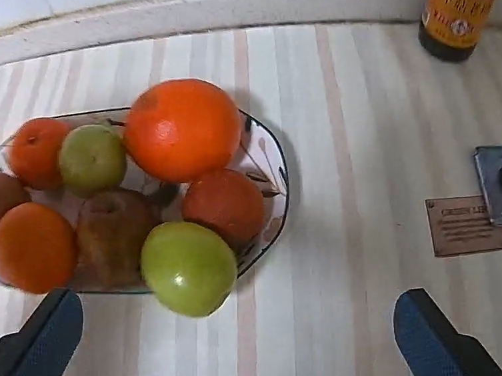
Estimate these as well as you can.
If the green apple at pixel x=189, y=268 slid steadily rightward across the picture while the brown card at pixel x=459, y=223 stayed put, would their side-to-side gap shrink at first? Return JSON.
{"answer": "yes"}
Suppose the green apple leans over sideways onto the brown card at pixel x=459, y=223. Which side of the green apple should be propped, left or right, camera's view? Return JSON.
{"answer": "right"}
